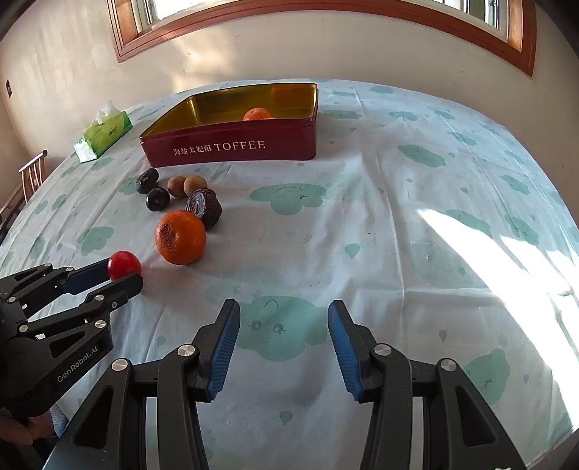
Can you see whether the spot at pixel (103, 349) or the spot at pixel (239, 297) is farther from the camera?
spot at pixel (239, 297)

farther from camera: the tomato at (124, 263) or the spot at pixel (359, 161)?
spot at pixel (359, 161)

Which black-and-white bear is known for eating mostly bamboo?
The giant panda

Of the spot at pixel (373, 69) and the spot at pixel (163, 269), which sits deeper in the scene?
spot at pixel (373, 69)

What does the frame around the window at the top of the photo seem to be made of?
The window frame seems to be made of wood.

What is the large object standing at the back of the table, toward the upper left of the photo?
An open dark red box

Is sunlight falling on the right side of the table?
Yes, it is

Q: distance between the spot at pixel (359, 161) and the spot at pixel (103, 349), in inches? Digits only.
11.1

